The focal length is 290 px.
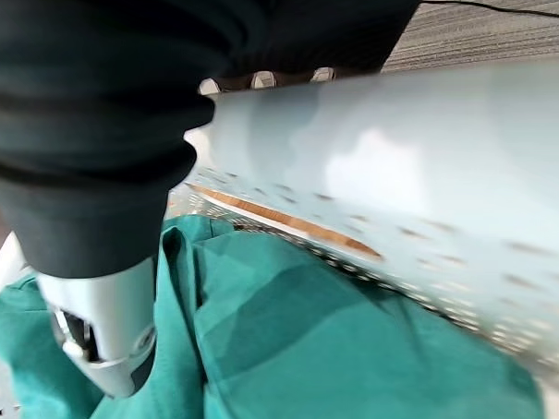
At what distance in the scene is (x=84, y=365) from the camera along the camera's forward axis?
0.216 ft

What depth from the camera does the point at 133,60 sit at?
4.5cm

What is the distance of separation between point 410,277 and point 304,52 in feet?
0.226

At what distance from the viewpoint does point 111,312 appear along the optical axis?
0.062 meters

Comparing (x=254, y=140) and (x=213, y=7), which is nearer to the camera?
(x=213, y=7)

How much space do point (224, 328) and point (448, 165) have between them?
0.097m

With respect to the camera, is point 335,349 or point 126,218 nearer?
point 126,218

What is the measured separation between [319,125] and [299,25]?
0.024 metres

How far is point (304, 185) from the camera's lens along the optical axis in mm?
67

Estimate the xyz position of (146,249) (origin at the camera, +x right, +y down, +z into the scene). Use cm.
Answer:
(-3.0, 0.9, 6.3)

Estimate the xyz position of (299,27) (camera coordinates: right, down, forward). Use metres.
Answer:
(0.004, -0.041, 0.069)

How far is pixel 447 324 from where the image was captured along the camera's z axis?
0.342ft

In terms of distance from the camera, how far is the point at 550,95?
0.040 metres

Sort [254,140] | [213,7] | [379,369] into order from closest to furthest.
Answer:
[213,7] → [254,140] → [379,369]

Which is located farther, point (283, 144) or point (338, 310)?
point (338, 310)

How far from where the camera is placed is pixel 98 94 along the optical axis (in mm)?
44

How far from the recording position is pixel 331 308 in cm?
11.4

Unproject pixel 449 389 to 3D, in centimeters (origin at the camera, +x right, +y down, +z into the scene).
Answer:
(5.2, 5.6, 9.1)

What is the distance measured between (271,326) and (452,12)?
841 mm

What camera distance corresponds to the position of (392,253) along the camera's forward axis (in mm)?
76

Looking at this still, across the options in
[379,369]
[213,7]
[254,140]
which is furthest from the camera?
[379,369]

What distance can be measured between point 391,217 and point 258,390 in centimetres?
7.5

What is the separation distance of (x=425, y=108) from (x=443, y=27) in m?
0.818
